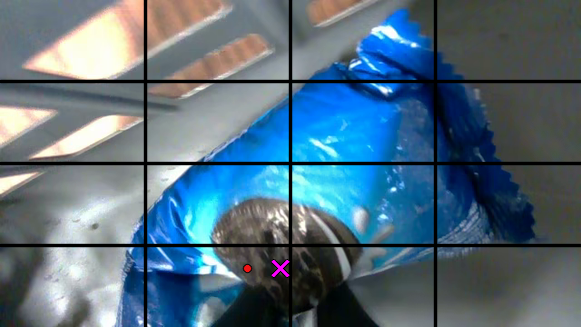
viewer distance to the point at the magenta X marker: 2.9 inches
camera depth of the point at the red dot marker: 3.0 inches
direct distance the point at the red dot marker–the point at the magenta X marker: 0.4 inches
